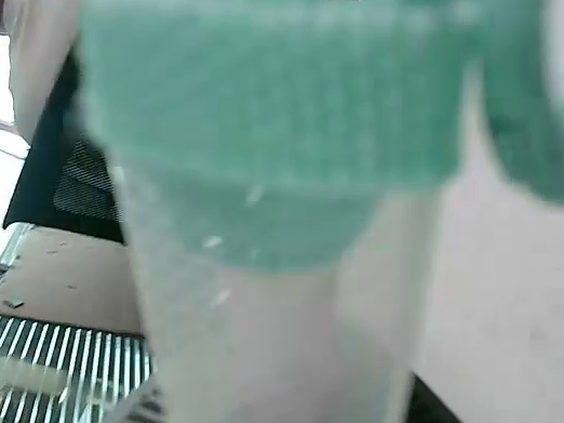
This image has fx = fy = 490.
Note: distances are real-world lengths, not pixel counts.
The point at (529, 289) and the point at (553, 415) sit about 0.062 meters from each other.
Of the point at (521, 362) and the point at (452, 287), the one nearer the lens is the point at (521, 362).
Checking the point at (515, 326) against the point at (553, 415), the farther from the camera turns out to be the point at (515, 326).
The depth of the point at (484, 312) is 0.265 meters.
